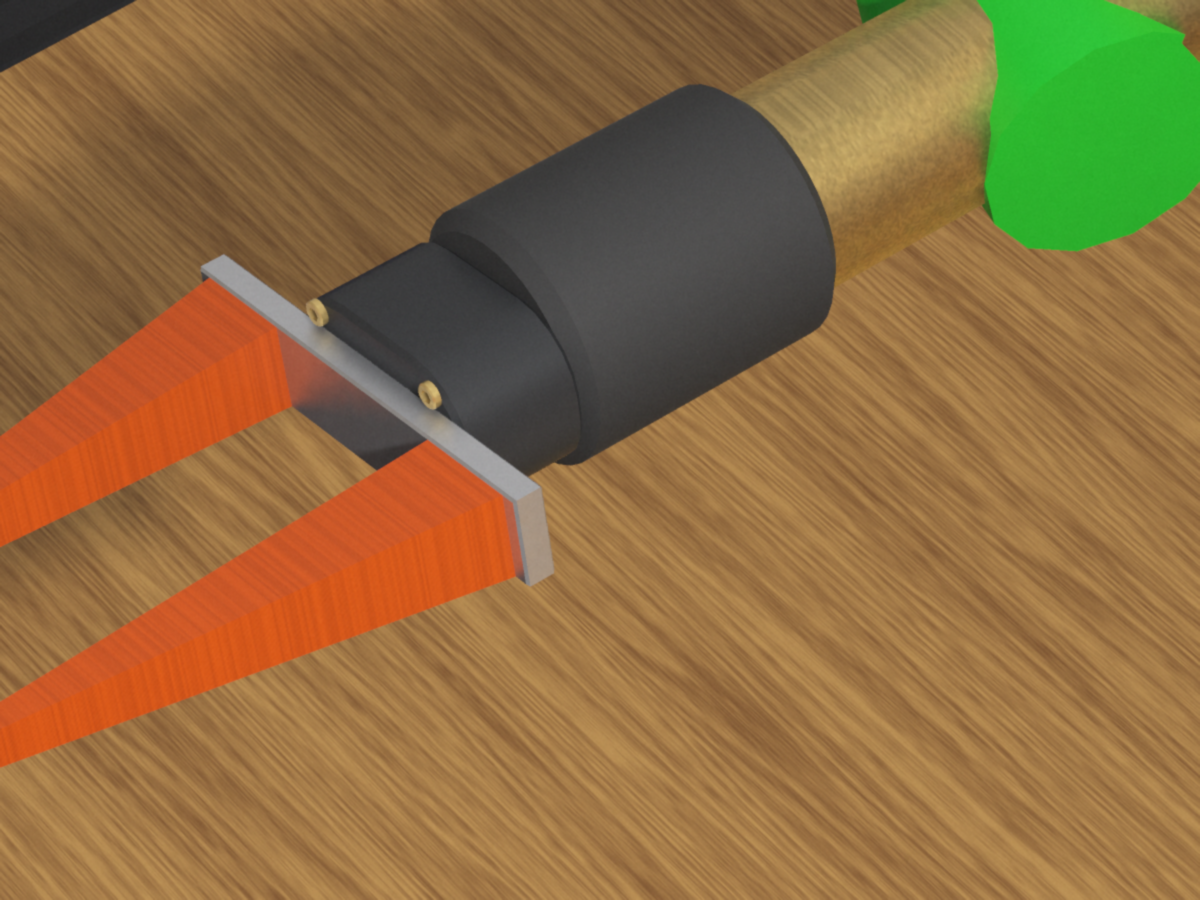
**Question:** How far away from the viewer does pixel [565, 462] sit? Give it in cm.
**Answer:** Depth: 82.9 cm.

**Question:** Tell which is farther away: pixel [1138, 161] or pixel [959, 701].
**Answer:** It's pixel [959, 701].

**Question:** What is the depth value of pixel [580, 307]? Give it in cm.
**Answer:** About 80.4 cm from the camera.

